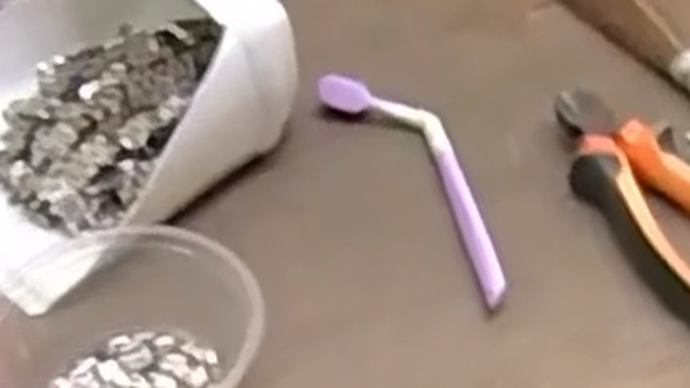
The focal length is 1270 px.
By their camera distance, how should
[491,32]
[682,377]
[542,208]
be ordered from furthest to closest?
[491,32]
[542,208]
[682,377]

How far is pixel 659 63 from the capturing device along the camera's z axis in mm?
648

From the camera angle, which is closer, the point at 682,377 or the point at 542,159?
the point at 682,377

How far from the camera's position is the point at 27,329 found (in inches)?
21.17

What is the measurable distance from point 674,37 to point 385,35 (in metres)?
0.148

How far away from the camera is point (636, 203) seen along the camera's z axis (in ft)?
1.820

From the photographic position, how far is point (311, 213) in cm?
60.0

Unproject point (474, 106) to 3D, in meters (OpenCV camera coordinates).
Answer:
(0.065, -0.044, 0.647)

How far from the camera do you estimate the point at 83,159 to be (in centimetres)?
59.2

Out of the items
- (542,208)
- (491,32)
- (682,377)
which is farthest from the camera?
(491,32)

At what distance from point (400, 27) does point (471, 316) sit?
0.208m

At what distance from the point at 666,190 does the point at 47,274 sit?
0.906 feet

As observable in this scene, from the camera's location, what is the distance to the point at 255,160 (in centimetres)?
60.9

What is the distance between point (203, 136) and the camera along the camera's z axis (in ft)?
1.889

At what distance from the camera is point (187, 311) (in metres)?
0.510

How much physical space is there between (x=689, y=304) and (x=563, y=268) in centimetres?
5.5

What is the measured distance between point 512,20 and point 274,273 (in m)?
0.213

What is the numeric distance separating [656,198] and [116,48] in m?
0.267

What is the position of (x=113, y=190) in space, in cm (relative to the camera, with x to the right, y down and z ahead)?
(-10.7, -0.2, 58.4)

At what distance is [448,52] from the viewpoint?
2.217ft

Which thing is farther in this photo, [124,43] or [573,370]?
[124,43]

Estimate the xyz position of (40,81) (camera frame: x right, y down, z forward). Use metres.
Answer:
(-0.154, -0.057, 0.636)
